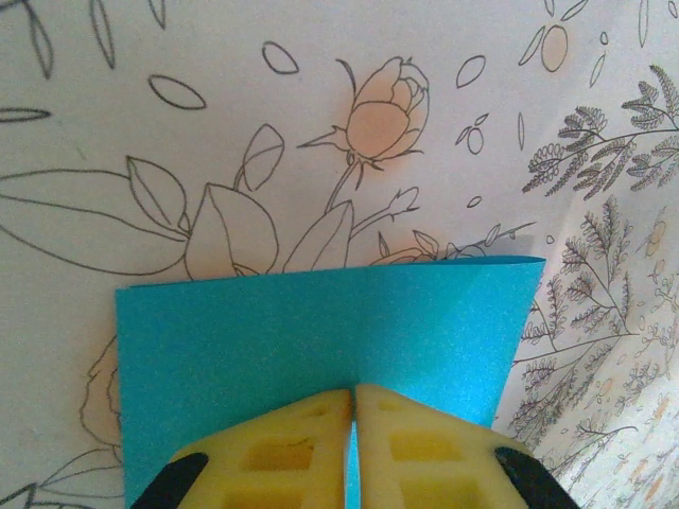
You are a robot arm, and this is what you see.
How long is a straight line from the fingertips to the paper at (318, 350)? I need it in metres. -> 0.021 metres
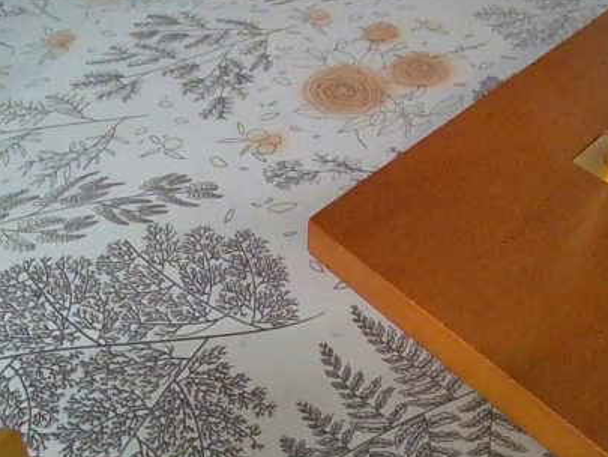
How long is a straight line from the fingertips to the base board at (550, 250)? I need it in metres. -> 0.130 metres
